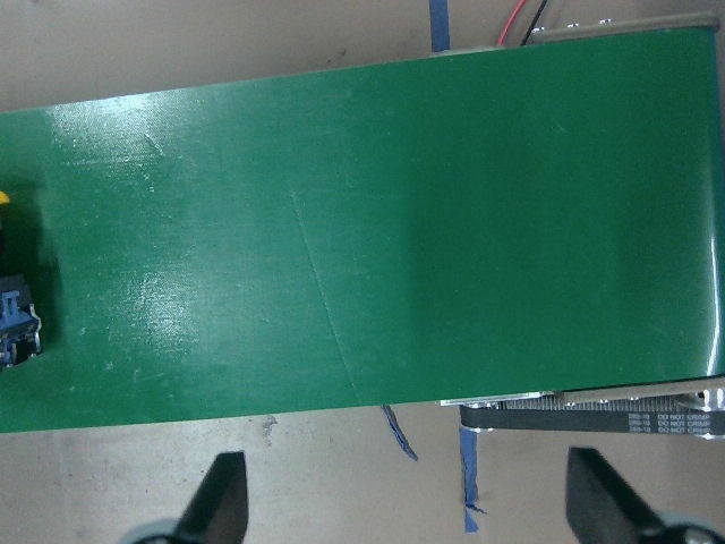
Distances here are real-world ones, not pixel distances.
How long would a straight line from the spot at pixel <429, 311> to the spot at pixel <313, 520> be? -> 17 centimetres
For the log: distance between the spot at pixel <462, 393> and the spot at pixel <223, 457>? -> 12 centimetres
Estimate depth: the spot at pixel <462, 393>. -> 23 centimetres
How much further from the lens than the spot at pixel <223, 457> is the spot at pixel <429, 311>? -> 10 centimetres
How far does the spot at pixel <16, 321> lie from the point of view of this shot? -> 23 centimetres
